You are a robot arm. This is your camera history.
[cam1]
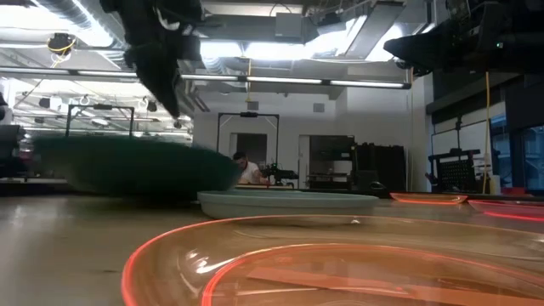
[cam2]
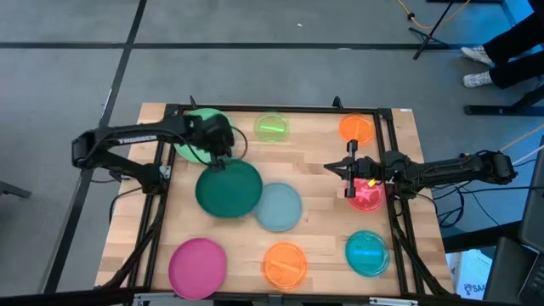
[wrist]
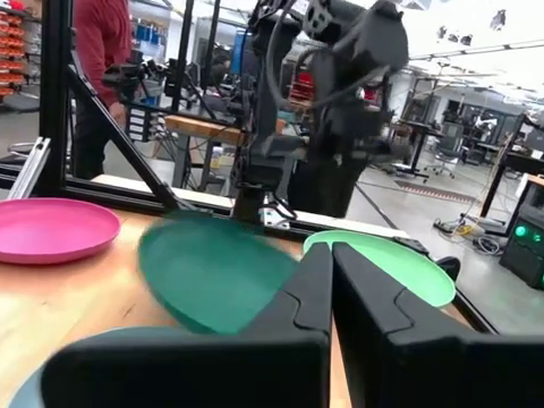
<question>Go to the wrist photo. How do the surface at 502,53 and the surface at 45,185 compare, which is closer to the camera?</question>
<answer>surface at 45,185</answer>
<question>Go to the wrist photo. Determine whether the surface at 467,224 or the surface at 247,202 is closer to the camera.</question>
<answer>surface at 247,202</answer>
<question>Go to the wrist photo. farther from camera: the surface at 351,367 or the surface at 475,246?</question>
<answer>surface at 475,246</answer>
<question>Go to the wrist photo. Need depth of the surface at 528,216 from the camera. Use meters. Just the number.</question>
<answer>3.23</answer>
